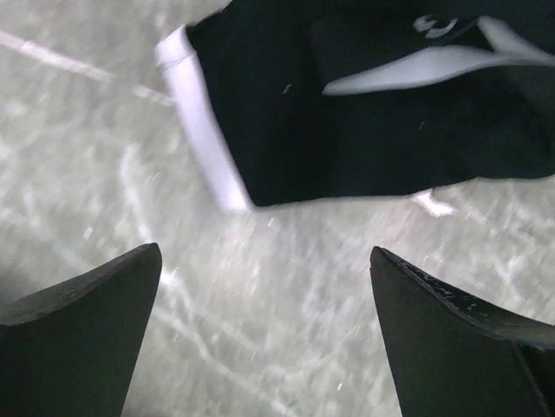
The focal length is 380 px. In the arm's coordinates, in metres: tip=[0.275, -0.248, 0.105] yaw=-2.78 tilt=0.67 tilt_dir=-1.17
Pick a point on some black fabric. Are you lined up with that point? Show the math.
Black fabric: at (511, 122)
Going straight down, the gripper lands at: (275, 207)
Gap right in the image ≈ 0.128 m
Gap up in the image ≈ 0.053 m
Image right, in the arm's axes = (cos(yaw), sin(yaw)) = (cos(-2.78), sin(-2.78)) = (-0.935, -0.354)
Image up, in the arm's axes = (-sin(yaw), cos(yaw)) = (0.354, -0.935)
Move = gap right × image right + gap up × image up = 0.128 × (-0.935, -0.354) + 0.053 × (0.354, -0.935) = (-0.101, -0.095) m
New position = tip + move = (0.275, -0.248) + (-0.101, -0.095) = (0.174, -0.343) m
Length of the move = √((-0.101)² + (-0.095)²) = 0.139 m
Lined up (within 0.02 m)? 0.139 ≥ 0.02, so no
